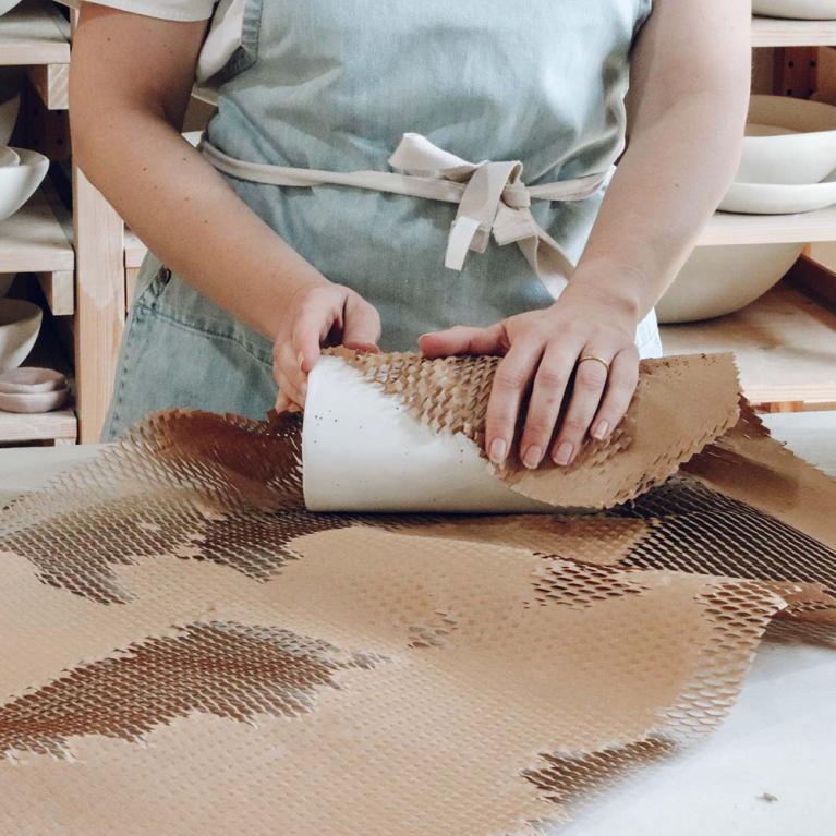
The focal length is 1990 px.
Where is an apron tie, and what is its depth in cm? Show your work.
Position in the image: (450, 182)
Endpoints: (202, 143), (591, 195)
Size in pixels = √((591 − 202)² + (195 − 143)²) = 392 px
True size ≈ 33.0 cm
Distance = focal length × true size / size in pixels = 1990 × 33.0 / 392 = 167.5 cm
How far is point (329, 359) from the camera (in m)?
1.38
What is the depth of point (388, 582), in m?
1.24
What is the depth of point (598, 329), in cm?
141.6
